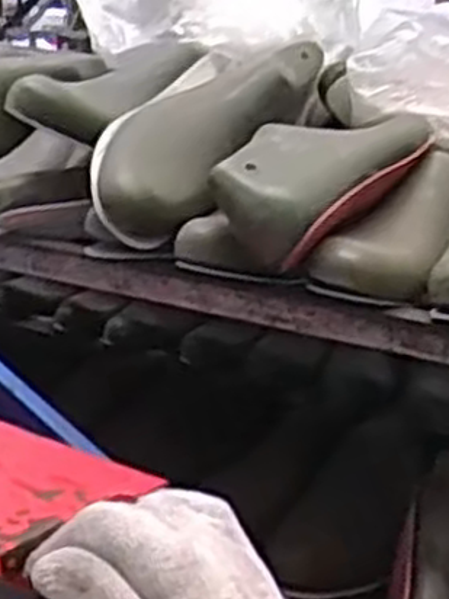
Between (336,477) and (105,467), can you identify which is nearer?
(105,467)

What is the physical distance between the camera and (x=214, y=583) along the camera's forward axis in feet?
1.530

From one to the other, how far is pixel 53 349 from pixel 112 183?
0.564 meters

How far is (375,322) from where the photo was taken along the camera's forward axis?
71.6 cm

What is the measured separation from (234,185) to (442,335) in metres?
0.173

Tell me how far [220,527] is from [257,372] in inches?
23.91

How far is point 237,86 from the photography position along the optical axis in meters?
0.814

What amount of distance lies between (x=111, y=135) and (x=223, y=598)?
425 mm

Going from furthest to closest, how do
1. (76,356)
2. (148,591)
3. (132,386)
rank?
(76,356), (132,386), (148,591)

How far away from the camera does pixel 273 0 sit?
3.188 feet

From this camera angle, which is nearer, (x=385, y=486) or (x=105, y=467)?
(x=105, y=467)

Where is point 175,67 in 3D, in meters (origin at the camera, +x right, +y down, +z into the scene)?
(-0.043, -0.204, 0.927)

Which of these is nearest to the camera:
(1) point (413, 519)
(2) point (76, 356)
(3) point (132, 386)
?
(1) point (413, 519)

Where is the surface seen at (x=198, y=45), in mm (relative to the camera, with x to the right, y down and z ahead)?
(-23, -224, 933)

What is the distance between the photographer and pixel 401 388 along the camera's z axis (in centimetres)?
108.8

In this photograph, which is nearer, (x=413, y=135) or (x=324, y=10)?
(x=413, y=135)

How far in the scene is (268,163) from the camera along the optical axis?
0.717 metres

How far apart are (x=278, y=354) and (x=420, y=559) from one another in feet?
1.391

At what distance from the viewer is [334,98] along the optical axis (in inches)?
39.76

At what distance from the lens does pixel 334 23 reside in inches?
37.85

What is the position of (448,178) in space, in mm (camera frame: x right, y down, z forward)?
(173, -94, 808)

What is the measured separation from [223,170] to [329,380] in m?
0.422

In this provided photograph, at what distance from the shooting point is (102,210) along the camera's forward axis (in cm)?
75.0
